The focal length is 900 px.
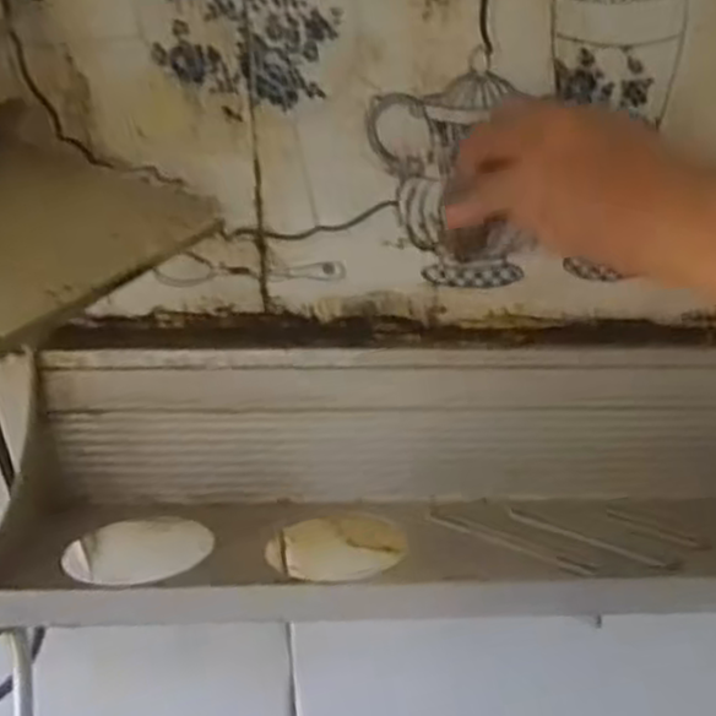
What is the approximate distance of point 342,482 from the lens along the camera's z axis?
1.597ft

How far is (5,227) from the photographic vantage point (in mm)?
468

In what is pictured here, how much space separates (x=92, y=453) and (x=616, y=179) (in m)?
0.30

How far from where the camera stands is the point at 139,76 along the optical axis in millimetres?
469

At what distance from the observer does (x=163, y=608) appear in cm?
39.6

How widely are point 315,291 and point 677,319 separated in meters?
0.20

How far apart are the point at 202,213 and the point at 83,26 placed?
0.10 metres

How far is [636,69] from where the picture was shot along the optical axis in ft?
1.47

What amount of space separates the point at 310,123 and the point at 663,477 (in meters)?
0.27

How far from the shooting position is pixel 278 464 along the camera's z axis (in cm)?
48.6

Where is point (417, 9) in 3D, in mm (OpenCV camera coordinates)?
(32, -169, 450)

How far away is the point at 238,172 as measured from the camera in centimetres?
47.8

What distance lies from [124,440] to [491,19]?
0.932 ft

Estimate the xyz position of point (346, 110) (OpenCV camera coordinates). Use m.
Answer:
(-0.003, -0.123, 0.466)

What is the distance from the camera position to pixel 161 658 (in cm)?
59.7

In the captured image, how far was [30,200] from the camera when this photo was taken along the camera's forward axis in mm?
470

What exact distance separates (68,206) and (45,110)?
0.05m

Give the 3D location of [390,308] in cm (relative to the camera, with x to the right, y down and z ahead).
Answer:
(2.0, -2.6, 49.2)
